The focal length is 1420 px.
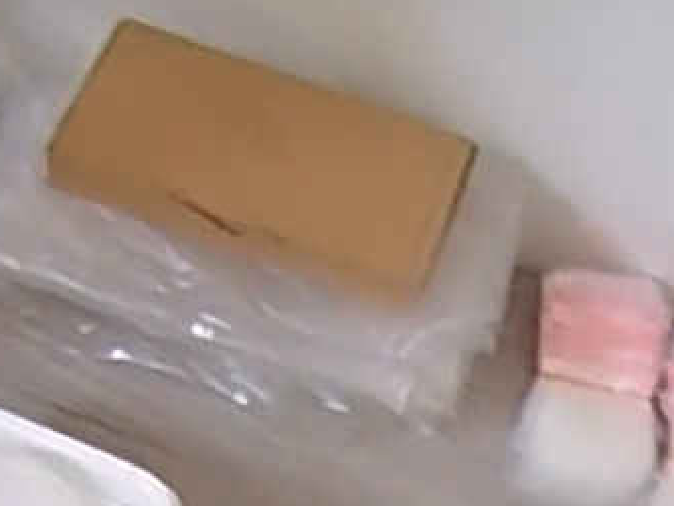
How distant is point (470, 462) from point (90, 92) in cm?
27.5

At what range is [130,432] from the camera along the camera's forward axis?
75.3cm

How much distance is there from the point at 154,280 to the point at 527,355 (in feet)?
0.702

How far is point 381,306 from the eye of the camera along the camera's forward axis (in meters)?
0.707

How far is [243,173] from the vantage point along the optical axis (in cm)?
69.9

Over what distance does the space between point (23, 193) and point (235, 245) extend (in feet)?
0.400

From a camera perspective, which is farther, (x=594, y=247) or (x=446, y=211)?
(x=594, y=247)

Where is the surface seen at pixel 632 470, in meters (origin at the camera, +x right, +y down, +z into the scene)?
(0.157, 0.116, 0.745)

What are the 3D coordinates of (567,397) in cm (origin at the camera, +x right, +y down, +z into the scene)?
(12.6, 7.9, 77.1)

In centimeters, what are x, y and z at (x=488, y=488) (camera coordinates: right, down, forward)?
(8.0, 12.4, 73.9)

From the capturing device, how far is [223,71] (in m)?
0.692

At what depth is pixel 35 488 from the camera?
0.625 metres

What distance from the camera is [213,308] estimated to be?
0.732 metres

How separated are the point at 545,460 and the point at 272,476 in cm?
14.5

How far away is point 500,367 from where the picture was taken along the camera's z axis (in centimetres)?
78.2

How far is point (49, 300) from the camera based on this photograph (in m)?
0.801

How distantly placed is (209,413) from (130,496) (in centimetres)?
13.1

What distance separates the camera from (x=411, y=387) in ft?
2.372

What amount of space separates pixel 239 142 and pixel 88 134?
0.078 meters
